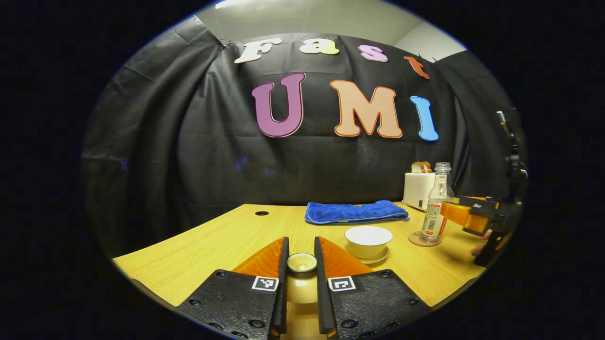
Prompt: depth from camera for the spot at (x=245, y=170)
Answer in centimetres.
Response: 65.6

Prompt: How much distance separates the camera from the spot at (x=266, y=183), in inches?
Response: 26.0

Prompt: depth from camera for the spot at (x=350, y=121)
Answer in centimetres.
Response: 58.6

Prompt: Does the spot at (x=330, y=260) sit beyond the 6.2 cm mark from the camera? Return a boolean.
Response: true

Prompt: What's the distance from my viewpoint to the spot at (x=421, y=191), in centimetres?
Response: 43.5

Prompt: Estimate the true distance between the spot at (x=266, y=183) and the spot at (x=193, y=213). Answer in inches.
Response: 16.4

